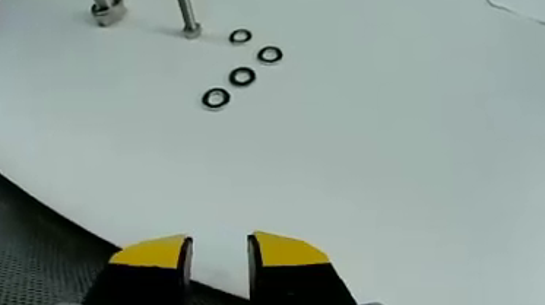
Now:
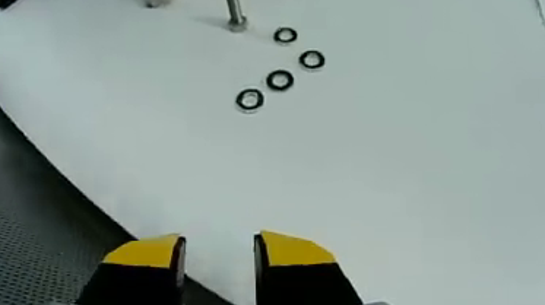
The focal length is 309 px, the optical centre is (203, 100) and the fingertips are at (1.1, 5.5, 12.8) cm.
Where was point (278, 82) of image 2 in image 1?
[241, 78]
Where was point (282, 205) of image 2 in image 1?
[260, 199]
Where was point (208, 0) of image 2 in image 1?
[159, 14]
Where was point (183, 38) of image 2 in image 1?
[139, 50]
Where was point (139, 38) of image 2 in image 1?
[93, 55]
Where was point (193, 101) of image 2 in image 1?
[158, 107]
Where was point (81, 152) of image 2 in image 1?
[46, 169]
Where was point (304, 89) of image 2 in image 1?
[267, 83]
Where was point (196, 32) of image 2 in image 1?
[151, 43]
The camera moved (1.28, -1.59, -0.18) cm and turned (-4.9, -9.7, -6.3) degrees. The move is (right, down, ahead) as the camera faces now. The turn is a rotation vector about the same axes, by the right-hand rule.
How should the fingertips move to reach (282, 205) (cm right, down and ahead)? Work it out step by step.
Match in image 1: (260, 199)
Lens distortion: too large to triangulate
Estimated depth ≈ 16.4 cm
Right of the camera ≈ 4.5 cm
Down from the camera ≈ 5.9 cm
Offset = (right, down, depth) - fingertips = (4.5, 5.9, 16.4) - (1.1, 5.5, 12.8) = (3.4, 0.4, 3.6) cm
Between the fingers? no
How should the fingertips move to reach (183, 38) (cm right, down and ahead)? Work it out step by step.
Match in image 1: (139, 50)
Lens distortion: small
Corrected for the turn = (139, 50) rotated by (4.9, 9.7, 6.3) degrees = (199, 20)
Parallax in y = 20 - 38 = -18 px
Pixels from centre = 20 - 100 = -80 px
Depth = (focal length × move down - pixels from centre × move ahead) / parallax = (309 × (-1.59) - (-80) × (-0.18)) / (-18) = (-491.31 - 14.4) / (-18) = -505.71 / (-18) = 28.1 cm
Right of the camera = (x - centre x) × depth / focal length = (183 - 203) × 28.1 / 309 = -1.8 cm
Down from the camera = (y - centre y) × depth / focal length = (38 - 100) × 28.1 / 309 = -5.6 cm
Offset = (right, down, depth) - fingertips = (-1.8, -5.6, 28.1) - (1.1, 5.5, 12.8) = (-2.9, -11.1, 15.3) cm
Between the fingers? no
